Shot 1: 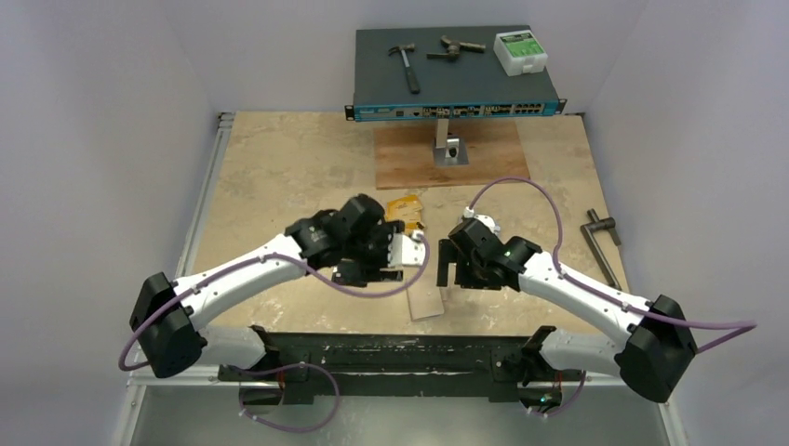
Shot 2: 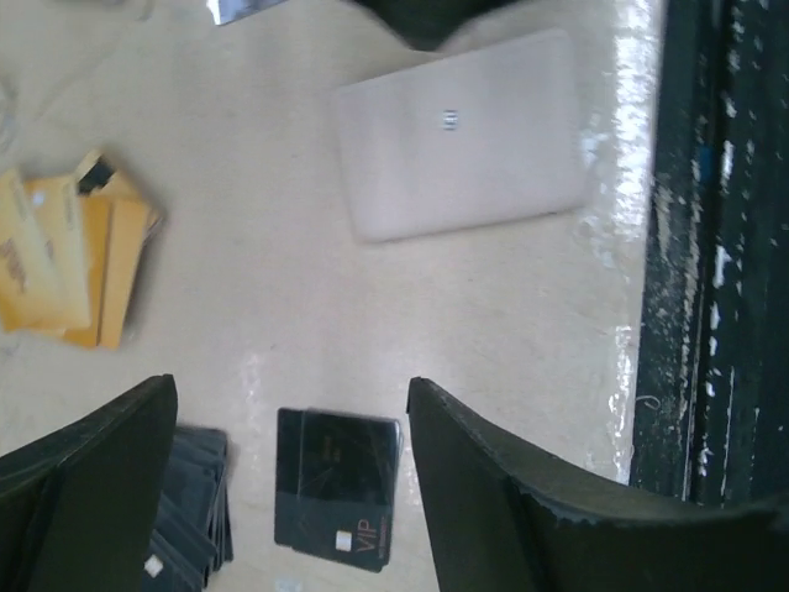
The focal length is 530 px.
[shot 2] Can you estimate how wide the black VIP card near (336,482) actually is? 6.8 cm.
